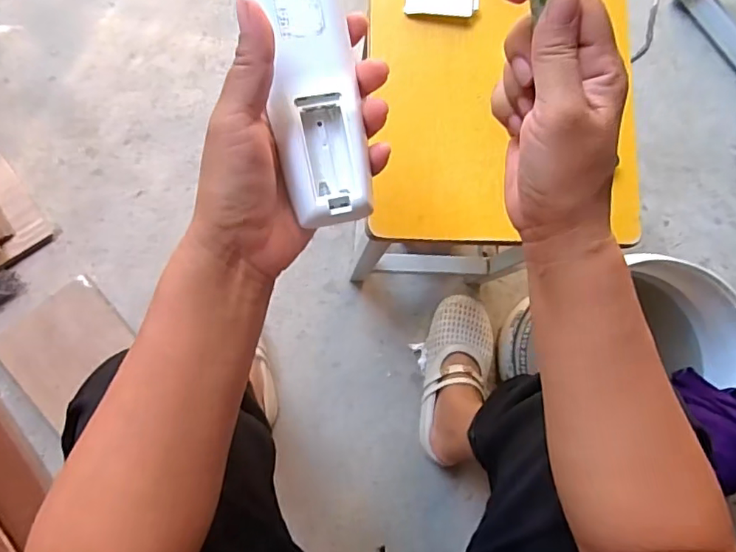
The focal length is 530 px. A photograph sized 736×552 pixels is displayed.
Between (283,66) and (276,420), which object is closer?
(283,66)

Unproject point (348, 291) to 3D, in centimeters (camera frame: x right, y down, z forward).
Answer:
(-3.2, 2.5, 85.8)

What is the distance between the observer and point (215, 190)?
256 mm

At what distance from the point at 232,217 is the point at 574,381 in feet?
0.680

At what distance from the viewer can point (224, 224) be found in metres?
0.263

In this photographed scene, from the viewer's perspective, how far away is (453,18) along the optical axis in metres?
0.455

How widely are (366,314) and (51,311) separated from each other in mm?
472

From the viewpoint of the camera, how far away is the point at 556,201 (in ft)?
0.858

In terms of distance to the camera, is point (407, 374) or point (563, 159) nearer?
point (563, 159)

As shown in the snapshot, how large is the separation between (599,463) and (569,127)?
18.8 centimetres

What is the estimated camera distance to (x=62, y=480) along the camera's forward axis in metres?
0.287

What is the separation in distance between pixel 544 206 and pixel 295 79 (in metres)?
0.145

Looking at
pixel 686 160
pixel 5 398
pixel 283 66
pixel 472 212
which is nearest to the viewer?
pixel 283 66

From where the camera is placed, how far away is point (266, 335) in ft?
2.753

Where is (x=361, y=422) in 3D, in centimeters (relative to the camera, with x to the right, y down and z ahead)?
(-1.0, 23.0, 83.6)

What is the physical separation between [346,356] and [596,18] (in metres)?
0.669

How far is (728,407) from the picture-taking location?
0.623 m

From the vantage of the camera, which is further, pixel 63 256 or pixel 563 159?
pixel 63 256

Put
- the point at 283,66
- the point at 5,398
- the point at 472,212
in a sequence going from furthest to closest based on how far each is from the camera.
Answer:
the point at 5,398 > the point at 472,212 > the point at 283,66

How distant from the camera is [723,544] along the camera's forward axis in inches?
11.43

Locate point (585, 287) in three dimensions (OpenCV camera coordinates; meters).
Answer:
(0.113, 0.006, 0.275)

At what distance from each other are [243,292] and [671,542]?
0.868ft

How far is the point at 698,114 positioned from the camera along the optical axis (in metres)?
0.907
